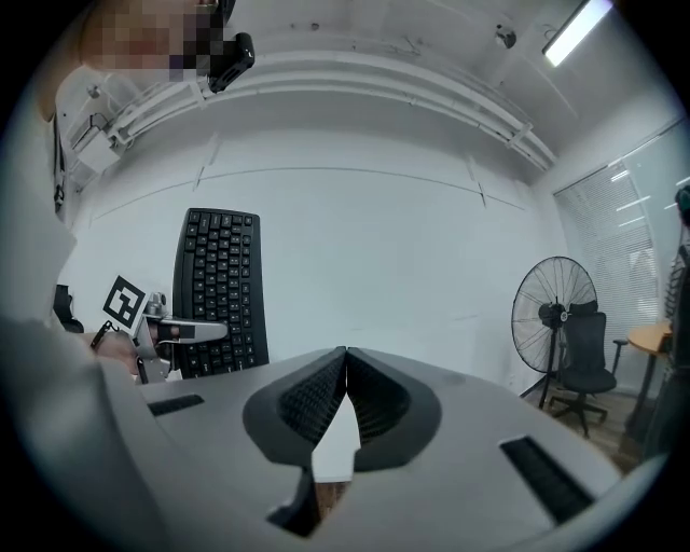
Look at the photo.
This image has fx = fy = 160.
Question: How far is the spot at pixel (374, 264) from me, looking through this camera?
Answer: approx. 37.6 in

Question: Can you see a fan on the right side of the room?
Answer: Yes, there is a fan on the right side of the room.

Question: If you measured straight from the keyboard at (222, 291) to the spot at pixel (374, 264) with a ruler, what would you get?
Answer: approx. 32.2 in

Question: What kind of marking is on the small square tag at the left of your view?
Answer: A black-and-white square marker pattern

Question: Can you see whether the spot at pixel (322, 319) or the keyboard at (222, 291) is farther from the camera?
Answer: the spot at pixel (322, 319)

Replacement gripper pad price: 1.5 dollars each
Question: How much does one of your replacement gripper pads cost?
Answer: 1.5 dollars

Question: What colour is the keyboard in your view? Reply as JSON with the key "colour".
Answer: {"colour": "black"}

